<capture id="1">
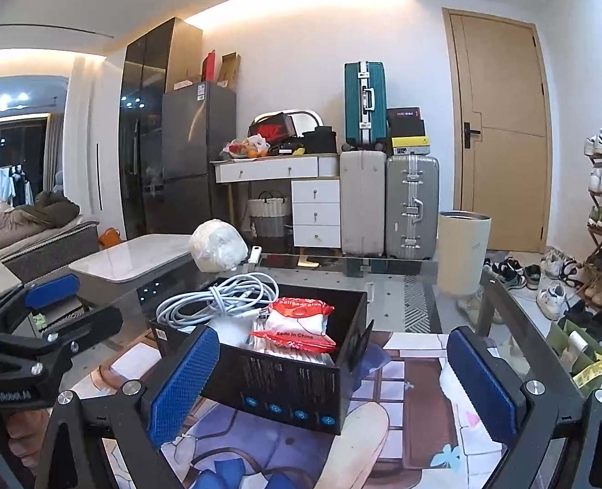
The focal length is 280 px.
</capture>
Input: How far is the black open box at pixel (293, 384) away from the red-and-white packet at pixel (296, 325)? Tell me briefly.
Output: Straight line: 0.05 metres.
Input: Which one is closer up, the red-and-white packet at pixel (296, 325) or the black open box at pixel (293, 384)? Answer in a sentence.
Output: The black open box sits closer.
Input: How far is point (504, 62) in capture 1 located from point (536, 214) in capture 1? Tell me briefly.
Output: Estimated: 1.33 metres.
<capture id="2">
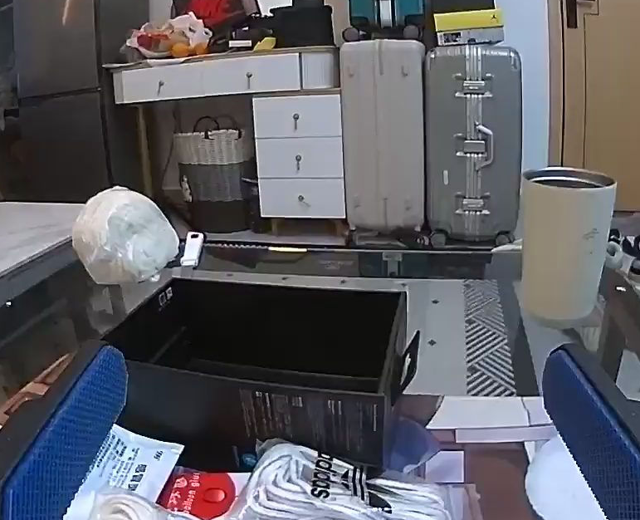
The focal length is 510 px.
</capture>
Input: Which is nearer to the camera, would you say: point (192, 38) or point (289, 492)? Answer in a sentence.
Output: Point (289, 492) is nearer.
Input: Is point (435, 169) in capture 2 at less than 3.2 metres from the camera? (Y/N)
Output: Y.
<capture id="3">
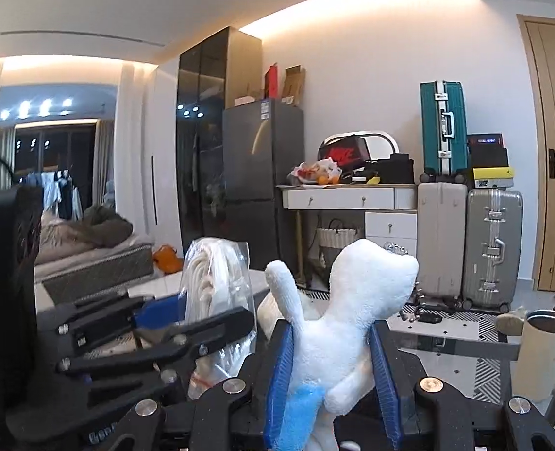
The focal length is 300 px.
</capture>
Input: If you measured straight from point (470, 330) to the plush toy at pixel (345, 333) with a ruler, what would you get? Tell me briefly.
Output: Roughly 1.52 metres in a straight line.
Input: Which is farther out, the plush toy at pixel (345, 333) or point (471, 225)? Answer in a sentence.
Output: Point (471, 225) is more distant.
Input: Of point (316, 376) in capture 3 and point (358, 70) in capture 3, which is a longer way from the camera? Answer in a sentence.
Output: My answer is point (358, 70) in capture 3.
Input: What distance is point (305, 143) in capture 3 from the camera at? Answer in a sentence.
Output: It's 2.52 metres away.
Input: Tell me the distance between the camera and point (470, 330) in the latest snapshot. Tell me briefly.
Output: 1.21 metres.
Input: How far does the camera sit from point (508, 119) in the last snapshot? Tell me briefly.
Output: 1.50 metres from the camera.
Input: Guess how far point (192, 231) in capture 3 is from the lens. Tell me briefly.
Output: Roughly 2.95 metres.
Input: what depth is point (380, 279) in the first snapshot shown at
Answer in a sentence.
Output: That's 0.49 metres.
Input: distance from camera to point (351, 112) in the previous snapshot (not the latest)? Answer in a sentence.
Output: Its depth is about 1.73 metres.
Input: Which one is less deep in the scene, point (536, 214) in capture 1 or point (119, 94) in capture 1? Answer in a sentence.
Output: Point (536, 214) in capture 1 is closest.
